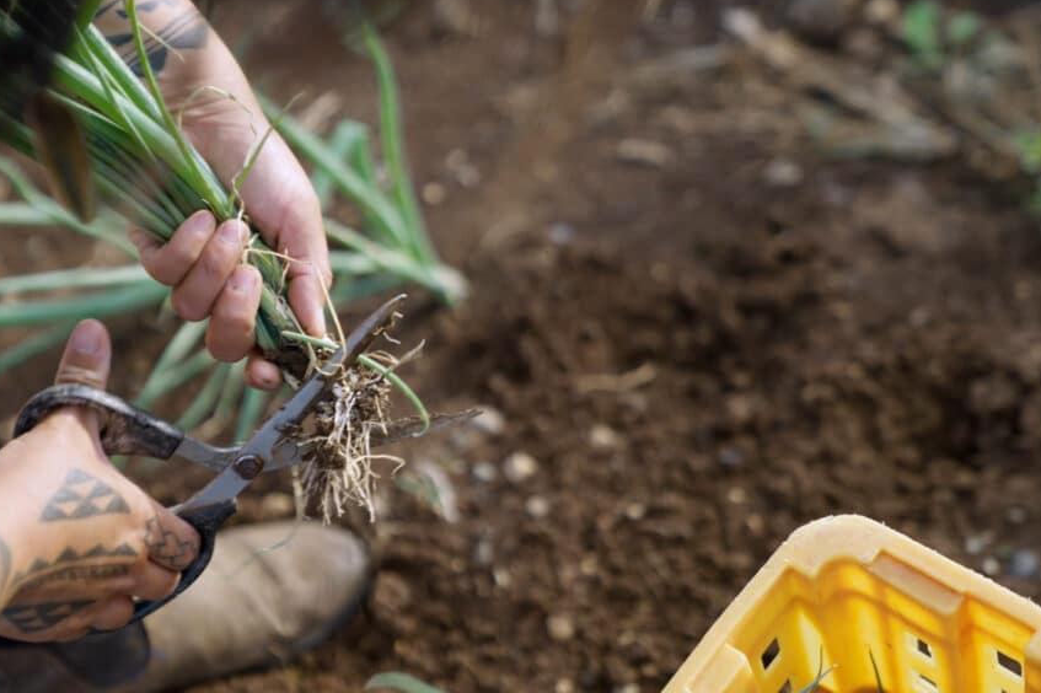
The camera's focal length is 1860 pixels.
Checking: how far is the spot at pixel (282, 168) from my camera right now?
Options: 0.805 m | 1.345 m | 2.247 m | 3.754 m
0.805 m
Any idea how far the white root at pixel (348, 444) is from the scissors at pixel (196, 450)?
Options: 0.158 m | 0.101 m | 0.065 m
0.065 m
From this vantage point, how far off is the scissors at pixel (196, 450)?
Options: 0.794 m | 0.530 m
0.794 m
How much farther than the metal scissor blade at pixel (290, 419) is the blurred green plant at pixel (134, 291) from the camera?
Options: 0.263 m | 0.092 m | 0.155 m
0.263 m
